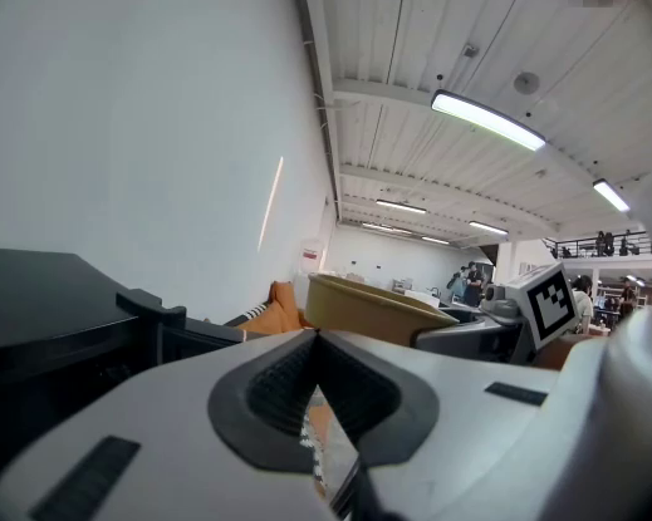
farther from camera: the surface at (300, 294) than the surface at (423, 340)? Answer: Yep.
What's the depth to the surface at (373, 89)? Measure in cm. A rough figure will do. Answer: 137 centimeters.
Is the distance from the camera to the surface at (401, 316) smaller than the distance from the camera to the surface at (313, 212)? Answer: Yep.
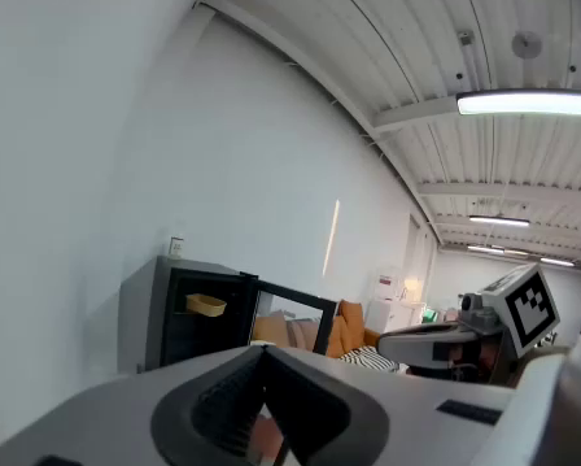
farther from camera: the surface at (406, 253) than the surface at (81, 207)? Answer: Yep.
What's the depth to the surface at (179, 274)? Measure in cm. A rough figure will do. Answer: 63 centimeters.
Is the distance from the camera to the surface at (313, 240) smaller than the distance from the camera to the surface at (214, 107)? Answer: Nope.
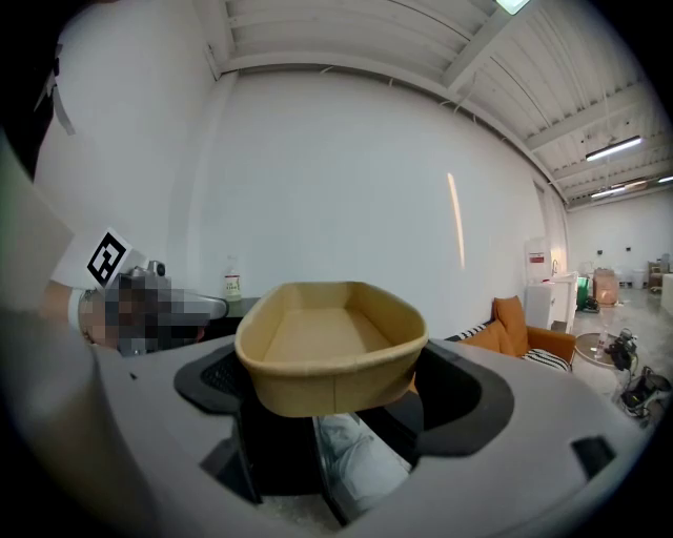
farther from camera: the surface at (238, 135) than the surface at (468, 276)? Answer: Nope.
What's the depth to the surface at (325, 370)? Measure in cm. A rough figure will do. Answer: 5 centimeters.
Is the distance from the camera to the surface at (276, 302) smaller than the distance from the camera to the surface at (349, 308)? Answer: Yep.
